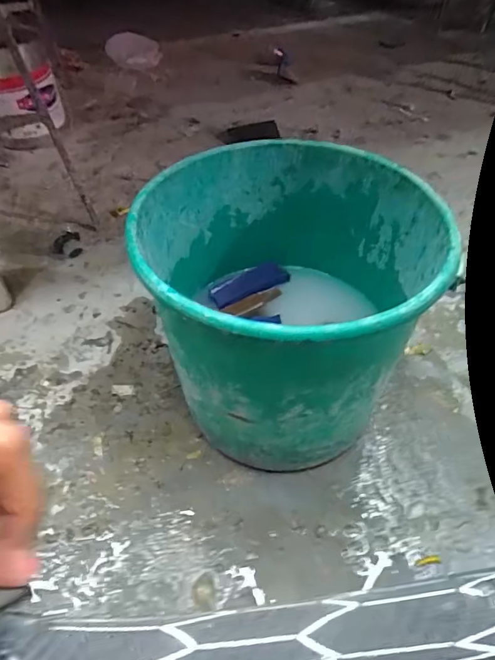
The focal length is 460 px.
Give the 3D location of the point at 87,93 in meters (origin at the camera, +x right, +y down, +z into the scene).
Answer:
(-0.416, -0.615, 1.208)

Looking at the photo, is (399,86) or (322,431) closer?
(322,431)

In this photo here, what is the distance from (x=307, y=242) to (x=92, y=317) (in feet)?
1.106

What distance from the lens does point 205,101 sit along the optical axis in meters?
1.188

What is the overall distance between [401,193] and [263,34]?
1457mm

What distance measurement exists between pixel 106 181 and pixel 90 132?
0.228 m

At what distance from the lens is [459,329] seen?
675mm

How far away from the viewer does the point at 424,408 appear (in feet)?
1.880

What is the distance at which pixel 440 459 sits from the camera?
20.76 inches

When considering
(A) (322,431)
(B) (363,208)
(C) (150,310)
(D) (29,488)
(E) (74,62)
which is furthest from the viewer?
(E) (74,62)

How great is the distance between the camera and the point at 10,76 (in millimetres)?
895

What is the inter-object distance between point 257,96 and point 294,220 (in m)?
0.802

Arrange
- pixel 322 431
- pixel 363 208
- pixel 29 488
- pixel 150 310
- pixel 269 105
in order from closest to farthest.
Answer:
pixel 29 488 → pixel 322 431 → pixel 363 208 → pixel 150 310 → pixel 269 105

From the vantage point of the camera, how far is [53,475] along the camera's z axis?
510 mm

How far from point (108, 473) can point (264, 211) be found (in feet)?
1.132

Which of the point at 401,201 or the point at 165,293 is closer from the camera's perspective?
the point at 165,293

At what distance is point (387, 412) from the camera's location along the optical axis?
563 millimetres

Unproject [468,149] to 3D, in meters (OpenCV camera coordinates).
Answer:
(0.498, -0.406, 1.046)

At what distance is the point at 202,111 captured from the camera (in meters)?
1.193

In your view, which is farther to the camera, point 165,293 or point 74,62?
point 74,62

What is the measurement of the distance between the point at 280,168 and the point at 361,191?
0.301 ft

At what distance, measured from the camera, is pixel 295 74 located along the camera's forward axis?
1.495 meters

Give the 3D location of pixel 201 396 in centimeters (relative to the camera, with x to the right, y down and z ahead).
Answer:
(-4.4, 6.3, 44.4)
